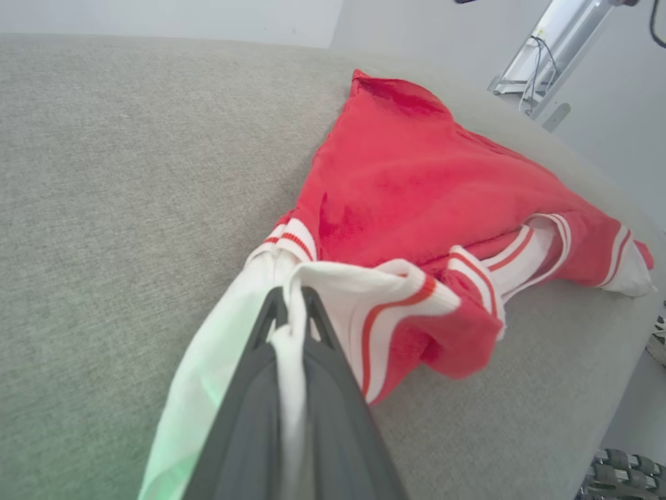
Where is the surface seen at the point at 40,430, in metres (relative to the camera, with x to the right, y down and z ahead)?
(-0.093, 0.058, 0.100)

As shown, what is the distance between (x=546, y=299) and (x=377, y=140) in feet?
0.539

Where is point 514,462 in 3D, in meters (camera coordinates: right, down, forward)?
(0.087, 0.103, 0.176)

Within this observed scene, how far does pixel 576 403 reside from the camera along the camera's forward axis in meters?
0.215

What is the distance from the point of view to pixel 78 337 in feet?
0.388

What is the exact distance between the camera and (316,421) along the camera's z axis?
64mm

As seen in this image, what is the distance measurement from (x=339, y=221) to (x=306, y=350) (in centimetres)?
12.6

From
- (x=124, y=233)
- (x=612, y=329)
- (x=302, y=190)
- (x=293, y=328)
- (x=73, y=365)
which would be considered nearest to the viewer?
(x=293, y=328)

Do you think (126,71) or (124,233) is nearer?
(124,233)

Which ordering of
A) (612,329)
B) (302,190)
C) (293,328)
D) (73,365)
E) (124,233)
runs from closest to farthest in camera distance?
(293,328), (73,365), (124,233), (302,190), (612,329)

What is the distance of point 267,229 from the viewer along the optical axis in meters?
0.181

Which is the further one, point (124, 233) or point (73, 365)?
point (124, 233)

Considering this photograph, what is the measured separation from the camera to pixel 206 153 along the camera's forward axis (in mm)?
200

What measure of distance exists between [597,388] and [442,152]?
19.6 cm

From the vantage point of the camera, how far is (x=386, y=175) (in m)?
0.235

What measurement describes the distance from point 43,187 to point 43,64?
5.09 inches

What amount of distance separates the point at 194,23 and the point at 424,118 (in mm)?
420

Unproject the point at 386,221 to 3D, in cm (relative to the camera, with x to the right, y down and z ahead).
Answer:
(3.1, -1.8, 21.3)

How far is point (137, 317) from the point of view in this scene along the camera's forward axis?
0.131 metres

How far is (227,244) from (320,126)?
5.57 inches

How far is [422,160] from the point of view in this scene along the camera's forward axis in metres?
0.266

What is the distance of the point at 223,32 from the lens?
21.69 inches
